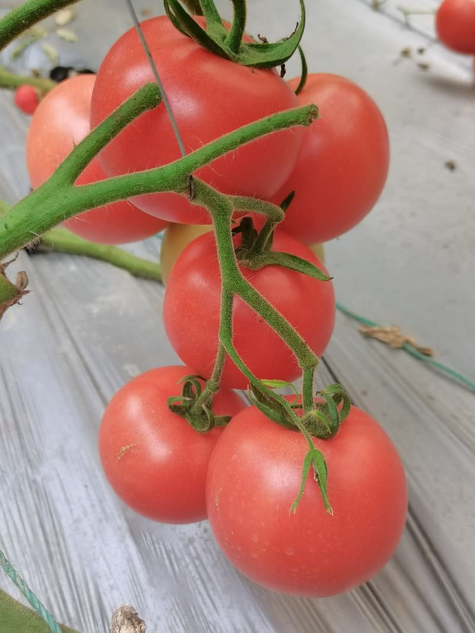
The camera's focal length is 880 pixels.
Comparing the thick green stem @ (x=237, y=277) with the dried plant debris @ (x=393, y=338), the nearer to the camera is the thick green stem.
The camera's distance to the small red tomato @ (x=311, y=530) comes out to 11.8 inches.
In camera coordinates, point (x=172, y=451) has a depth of 13.5 inches.
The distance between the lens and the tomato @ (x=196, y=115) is 11.2 inches.
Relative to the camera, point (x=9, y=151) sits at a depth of 24.4 inches.
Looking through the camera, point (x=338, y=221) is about 14.0 inches away.
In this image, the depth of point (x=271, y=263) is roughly 12.5 inches.
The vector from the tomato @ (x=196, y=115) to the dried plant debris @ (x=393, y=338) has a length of 8.9 inches.
